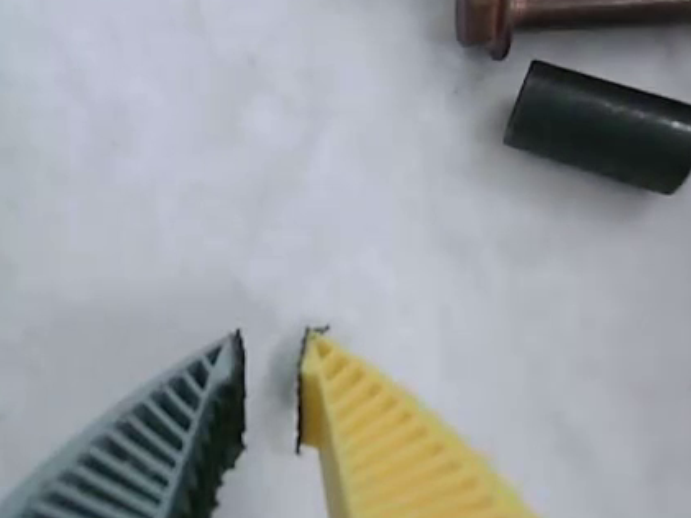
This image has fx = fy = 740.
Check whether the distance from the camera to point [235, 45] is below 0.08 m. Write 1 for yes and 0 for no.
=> 0
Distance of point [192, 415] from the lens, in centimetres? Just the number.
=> 10.8
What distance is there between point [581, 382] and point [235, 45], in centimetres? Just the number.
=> 10.8
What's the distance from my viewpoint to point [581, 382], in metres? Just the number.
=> 0.154
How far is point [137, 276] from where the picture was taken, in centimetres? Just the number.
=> 16.6
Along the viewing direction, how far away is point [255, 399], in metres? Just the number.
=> 0.159
